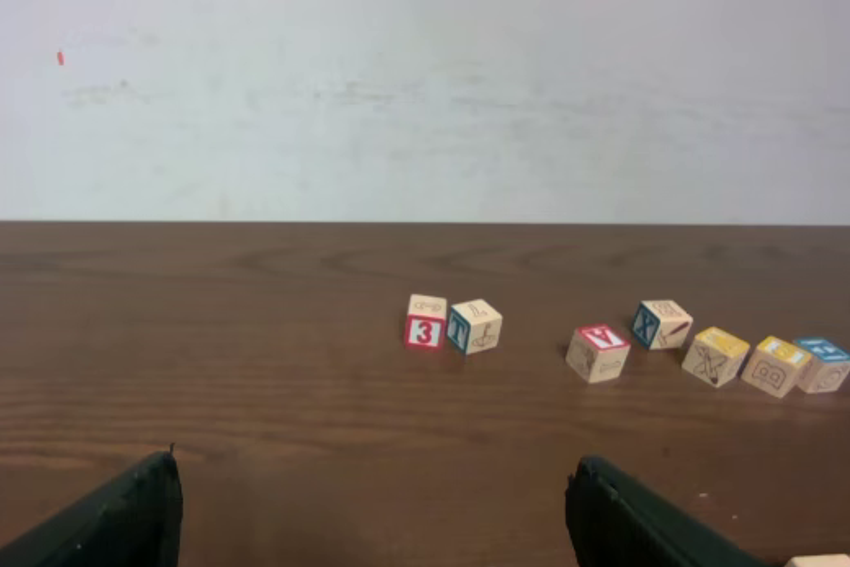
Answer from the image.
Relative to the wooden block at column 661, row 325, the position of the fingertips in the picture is lower.
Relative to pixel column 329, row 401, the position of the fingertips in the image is lower.
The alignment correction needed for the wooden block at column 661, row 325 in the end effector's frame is 22.6 cm right and 13.4 cm down.
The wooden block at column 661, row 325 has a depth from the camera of 41.9 cm.
